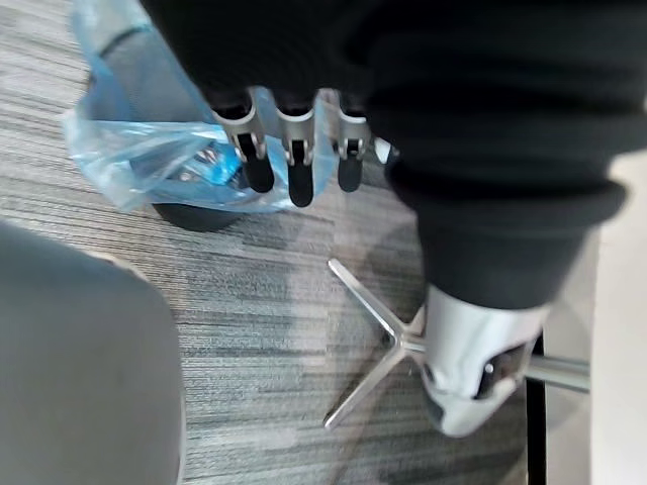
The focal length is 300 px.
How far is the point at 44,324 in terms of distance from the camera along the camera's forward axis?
0.441 ft

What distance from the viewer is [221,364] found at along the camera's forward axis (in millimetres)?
522

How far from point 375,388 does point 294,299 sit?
0.26 meters

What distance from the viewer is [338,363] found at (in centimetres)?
61.6

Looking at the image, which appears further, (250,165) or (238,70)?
(250,165)

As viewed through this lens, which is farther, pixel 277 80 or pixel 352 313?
pixel 352 313

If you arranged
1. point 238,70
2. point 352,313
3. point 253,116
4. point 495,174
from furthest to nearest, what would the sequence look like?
1. point 352,313
2. point 253,116
3. point 238,70
4. point 495,174

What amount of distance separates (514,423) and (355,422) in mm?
474

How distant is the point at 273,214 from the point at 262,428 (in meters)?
0.39

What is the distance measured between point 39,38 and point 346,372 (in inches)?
30.47

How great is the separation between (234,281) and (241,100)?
0.47 m

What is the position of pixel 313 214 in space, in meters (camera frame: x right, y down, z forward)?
(-0.038, -0.077, 0.632)

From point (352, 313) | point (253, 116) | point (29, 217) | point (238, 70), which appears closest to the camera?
point (238, 70)

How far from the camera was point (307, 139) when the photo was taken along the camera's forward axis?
0.477 ft

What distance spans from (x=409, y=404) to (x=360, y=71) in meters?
0.74

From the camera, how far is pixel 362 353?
2.101 ft

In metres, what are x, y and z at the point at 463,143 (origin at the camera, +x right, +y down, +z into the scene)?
(0.020, -0.016, 0.046)

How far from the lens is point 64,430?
0.13 metres

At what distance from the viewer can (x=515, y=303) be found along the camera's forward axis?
53mm

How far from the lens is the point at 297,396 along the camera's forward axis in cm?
57.4

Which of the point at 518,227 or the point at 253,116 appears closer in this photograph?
the point at 518,227

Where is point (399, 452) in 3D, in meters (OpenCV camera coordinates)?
(0.144, 0.426, 0.647)

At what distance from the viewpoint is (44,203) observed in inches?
17.48
